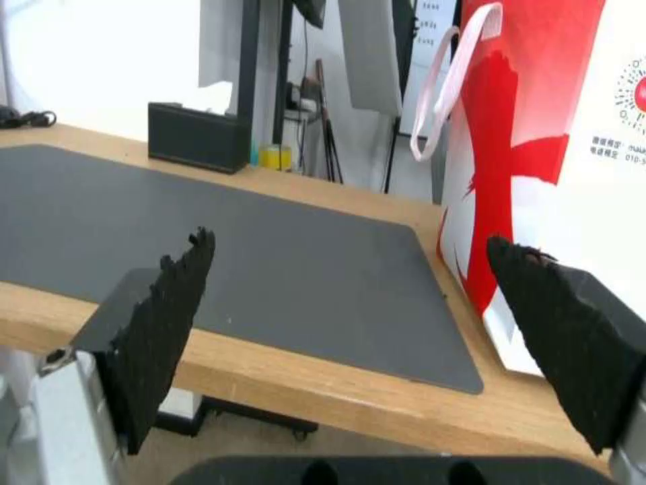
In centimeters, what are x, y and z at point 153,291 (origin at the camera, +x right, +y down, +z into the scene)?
(-4.5, 1.0, 8.6)

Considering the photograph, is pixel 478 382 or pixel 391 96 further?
pixel 391 96

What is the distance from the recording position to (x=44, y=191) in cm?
49.6

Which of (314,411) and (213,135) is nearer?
(314,411)

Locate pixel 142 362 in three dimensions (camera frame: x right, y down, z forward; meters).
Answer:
(-0.045, 0.023, 0.081)

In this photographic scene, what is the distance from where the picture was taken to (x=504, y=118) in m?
0.292

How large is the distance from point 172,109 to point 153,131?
68 mm

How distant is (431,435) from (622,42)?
26.0cm

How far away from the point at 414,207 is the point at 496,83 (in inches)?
19.26

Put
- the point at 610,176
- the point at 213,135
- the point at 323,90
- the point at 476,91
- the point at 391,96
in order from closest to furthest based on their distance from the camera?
the point at 610,176 → the point at 476,91 → the point at 213,135 → the point at 391,96 → the point at 323,90

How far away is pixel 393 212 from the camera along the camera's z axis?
71.7 centimetres

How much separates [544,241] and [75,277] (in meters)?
0.446

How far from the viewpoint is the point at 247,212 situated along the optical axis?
1.859 feet

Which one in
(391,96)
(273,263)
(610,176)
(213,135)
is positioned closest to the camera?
(610,176)

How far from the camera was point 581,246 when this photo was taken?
26.4cm

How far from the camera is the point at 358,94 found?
207.2 centimetres

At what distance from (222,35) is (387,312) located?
86.6 cm

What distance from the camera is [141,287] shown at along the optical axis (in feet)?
0.283

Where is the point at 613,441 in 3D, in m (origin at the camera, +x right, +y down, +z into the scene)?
(0.072, 0.038, 0.081)

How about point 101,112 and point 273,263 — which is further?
point 101,112

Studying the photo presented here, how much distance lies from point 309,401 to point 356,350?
66 millimetres

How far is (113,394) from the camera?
7.3 centimetres

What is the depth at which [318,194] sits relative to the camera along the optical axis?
739mm
